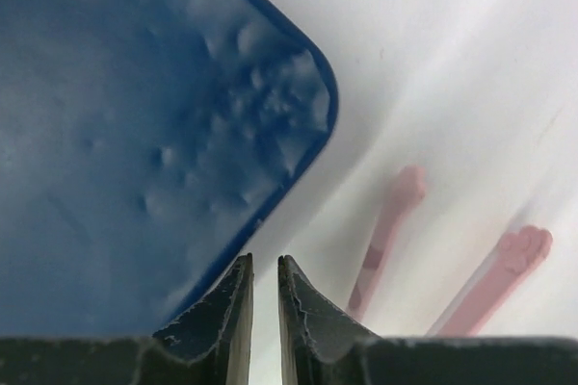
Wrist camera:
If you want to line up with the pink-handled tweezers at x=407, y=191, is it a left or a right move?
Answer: right
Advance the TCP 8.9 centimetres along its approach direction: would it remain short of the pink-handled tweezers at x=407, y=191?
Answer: no
